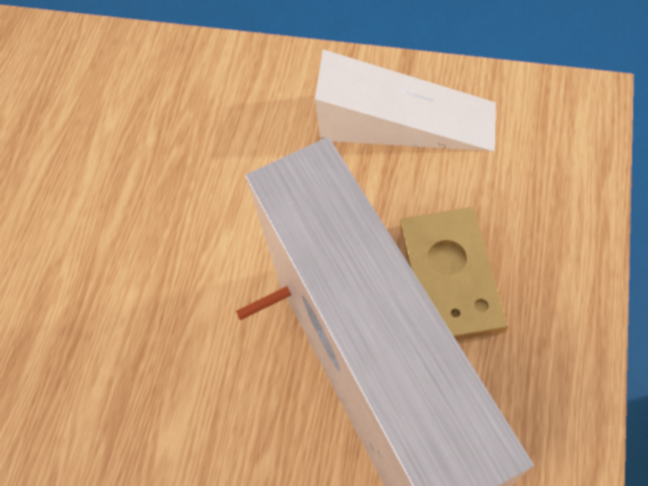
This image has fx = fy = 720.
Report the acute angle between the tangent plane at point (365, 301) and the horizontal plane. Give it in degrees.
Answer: 0
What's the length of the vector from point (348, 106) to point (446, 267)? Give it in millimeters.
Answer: 147
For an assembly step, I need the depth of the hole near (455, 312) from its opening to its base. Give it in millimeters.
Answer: 7
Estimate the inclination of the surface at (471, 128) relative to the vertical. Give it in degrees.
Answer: 69
